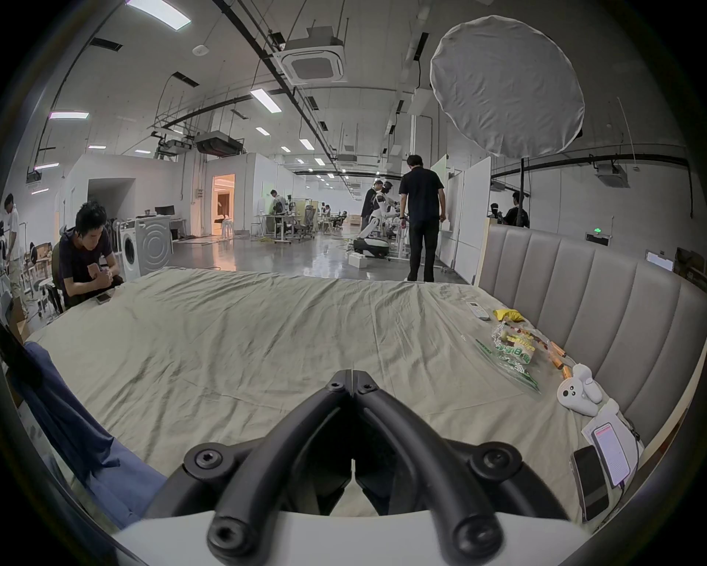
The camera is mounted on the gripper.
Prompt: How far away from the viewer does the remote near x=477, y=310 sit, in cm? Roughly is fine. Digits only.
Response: 70

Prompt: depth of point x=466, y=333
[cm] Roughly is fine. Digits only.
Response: 56

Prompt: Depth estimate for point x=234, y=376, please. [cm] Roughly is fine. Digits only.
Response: 34

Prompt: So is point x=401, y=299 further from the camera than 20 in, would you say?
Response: Yes.

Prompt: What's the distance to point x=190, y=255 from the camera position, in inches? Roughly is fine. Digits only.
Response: 150

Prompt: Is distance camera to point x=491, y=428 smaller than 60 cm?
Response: Yes.

